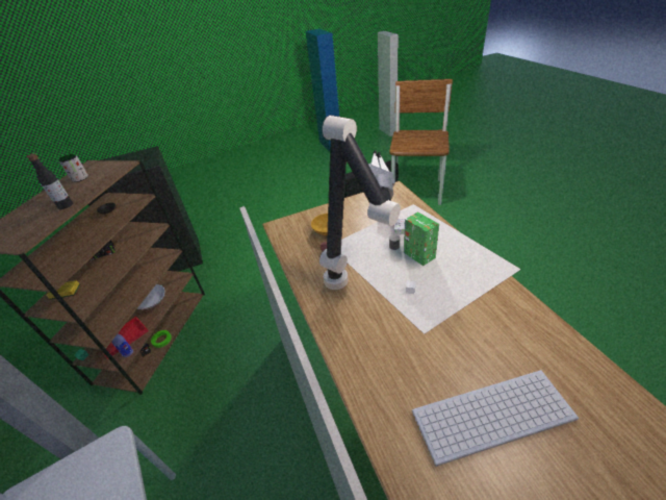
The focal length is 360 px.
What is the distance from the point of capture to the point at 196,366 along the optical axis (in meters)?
2.03

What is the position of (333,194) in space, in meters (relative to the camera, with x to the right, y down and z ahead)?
(0.002, -0.165, 1.078)

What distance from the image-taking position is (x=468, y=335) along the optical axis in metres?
1.06

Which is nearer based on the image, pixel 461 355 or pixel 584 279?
pixel 461 355

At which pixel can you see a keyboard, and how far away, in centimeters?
(491, 417), 86.4 centimeters

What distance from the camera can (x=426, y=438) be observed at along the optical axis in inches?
33.31

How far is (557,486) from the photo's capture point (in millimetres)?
761

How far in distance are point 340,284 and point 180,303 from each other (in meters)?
1.58

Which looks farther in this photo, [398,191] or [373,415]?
[398,191]

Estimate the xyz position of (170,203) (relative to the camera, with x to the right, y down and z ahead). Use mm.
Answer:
(-1048, -298, 2346)

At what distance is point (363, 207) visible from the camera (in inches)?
63.55

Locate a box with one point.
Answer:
(420, 238)

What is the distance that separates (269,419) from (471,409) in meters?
1.17

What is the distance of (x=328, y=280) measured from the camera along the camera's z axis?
4.068 feet

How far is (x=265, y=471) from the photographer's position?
1588 millimetres

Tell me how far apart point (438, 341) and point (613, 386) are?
426mm

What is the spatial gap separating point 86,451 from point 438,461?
120.7cm

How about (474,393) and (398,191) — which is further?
(398,191)

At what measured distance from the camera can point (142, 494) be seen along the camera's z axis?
115.2 centimetres
